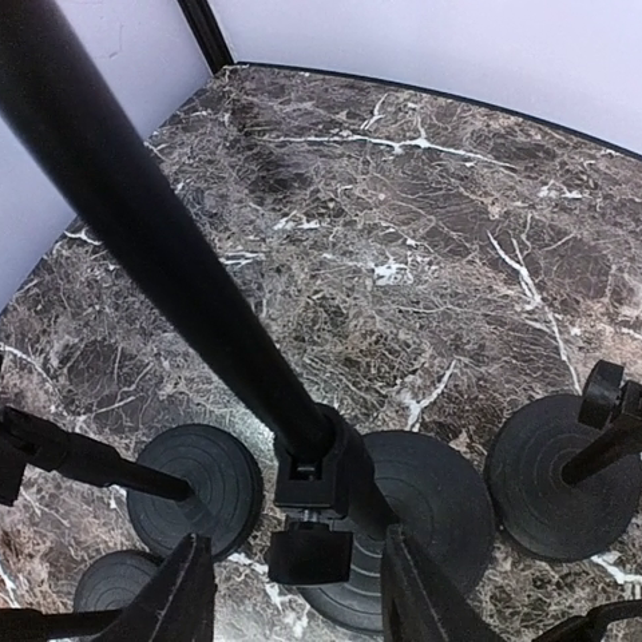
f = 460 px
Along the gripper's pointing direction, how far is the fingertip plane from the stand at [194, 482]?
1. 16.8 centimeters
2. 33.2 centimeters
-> 1
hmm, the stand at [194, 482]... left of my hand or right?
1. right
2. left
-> 2
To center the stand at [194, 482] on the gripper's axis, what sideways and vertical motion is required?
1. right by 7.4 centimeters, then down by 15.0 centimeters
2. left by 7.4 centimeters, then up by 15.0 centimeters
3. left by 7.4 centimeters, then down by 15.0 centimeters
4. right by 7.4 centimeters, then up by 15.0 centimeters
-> 3
